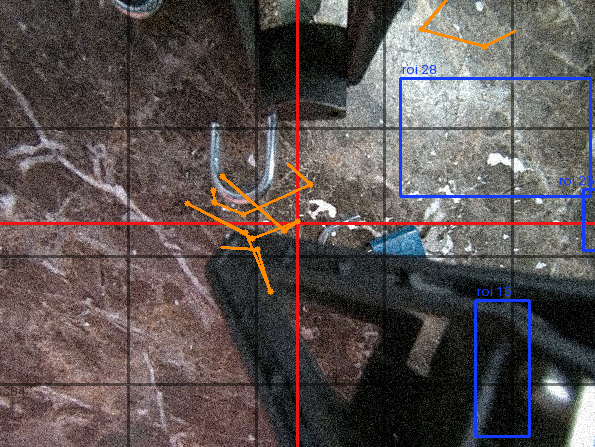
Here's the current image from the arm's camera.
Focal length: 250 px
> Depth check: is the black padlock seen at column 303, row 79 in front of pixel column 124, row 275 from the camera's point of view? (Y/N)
Y
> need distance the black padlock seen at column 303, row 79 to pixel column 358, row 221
Roughly 4.5 inches
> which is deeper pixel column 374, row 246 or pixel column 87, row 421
Pixel column 87, row 421
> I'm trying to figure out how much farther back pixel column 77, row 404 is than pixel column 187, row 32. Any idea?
Roughly 3.2 inches
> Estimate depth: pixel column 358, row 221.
Roughly 7.0 inches
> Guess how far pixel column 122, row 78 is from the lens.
Roughly 5.9 inches
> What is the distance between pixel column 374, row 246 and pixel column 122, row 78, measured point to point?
Roughly 7.4 inches
